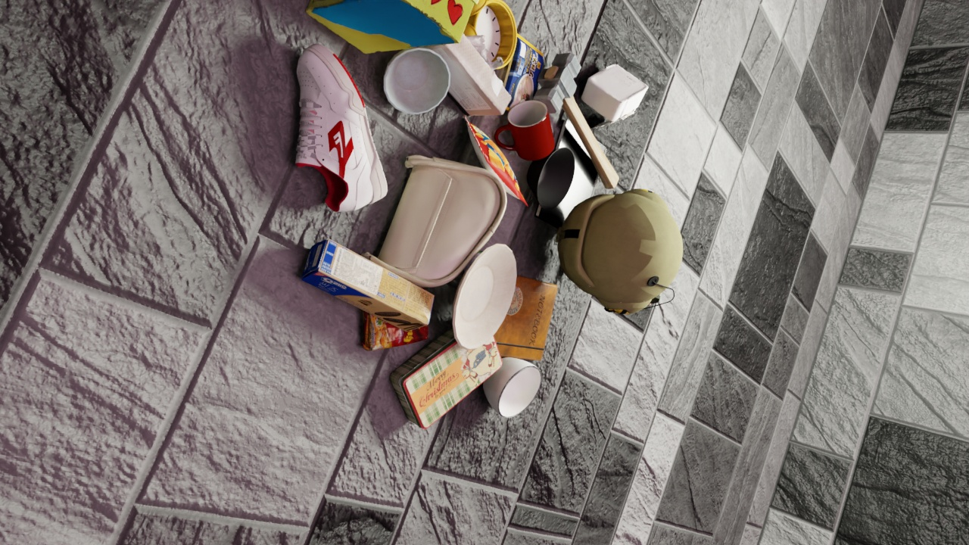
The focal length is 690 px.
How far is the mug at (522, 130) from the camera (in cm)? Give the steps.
Opposite edges: (493, 135), (554, 135)
Physical size: about 11.0 cm
Size in the image = 554 - 493 = 61 px
Depth = focal length * physical size / size in the image = 690 * 11.0 / 61 = 124.4 cm
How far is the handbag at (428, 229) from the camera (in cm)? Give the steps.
Opposite edges: (465, 164), (416, 284)
Physical size: about 21.7 cm
Size in the image = sqrt((465 - 416)^2 + (284 - 164)^2) = 130 px
Depth = focal length * physical size / size in the image = 690 * 21.7 / 130 = 115.2 cm
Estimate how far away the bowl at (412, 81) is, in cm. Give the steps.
Opposite edges: (382, 81), (450, 81)
Physical size: about 10.5 cm
Size in the image = 450 - 382 = 68 px
Depth = focal length * physical size / size in the image = 690 * 10.5 / 68 = 106.5 cm
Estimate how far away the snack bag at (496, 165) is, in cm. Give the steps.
Opposite edges: (464, 117), (526, 205)
Physical size: about 18.7 cm
Size in the image = sqrt((526 - 464)^2 + (205 - 117)^2) = 108 px
Depth = focal length * physical size / size in the image = 690 * 18.7 / 108 = 119.5 cm
